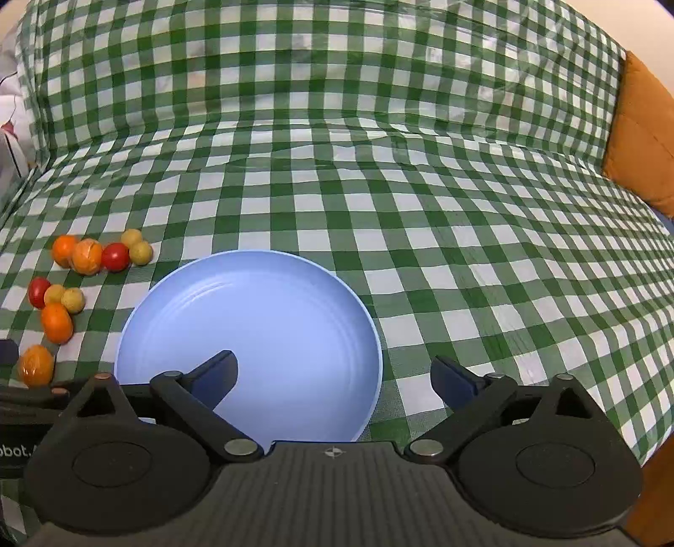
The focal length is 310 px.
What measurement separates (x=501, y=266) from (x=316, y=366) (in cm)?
24.3

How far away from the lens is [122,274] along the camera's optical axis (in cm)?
27.5

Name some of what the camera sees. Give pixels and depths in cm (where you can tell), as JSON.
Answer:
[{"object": "orange cushion", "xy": [640, 135]}, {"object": "light blue plate", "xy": [253, 320], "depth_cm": 25.3}]

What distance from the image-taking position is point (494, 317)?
0.282m

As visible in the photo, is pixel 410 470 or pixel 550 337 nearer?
pixel 410 470

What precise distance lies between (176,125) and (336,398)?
1.734 ft

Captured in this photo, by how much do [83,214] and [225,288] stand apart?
267mm

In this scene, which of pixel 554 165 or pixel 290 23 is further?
pixel 554 165

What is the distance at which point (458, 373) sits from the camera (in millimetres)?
103

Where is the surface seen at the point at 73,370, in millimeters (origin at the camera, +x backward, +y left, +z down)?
(-195, 226, 77)

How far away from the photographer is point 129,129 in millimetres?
443

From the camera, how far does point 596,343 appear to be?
0.259 metres

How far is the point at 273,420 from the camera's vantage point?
7.91 inches

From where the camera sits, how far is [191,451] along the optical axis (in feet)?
0.170

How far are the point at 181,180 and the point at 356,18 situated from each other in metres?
0.404

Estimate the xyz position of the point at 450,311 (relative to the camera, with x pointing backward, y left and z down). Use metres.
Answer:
(-0.282, -0.109, 0.028)

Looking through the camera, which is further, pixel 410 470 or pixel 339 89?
pixel 339 89

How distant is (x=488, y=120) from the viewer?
1.771 ft
